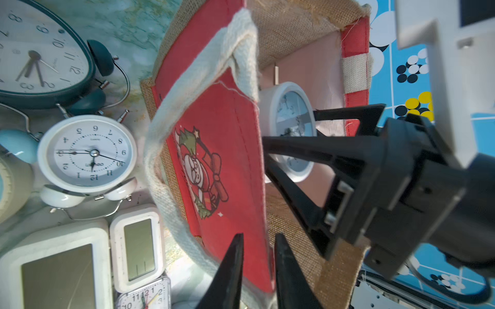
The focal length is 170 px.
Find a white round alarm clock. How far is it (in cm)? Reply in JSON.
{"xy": [86, 148], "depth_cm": 18.1}
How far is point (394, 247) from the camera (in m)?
0.085
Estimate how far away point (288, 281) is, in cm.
6.0
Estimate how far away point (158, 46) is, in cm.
26.8
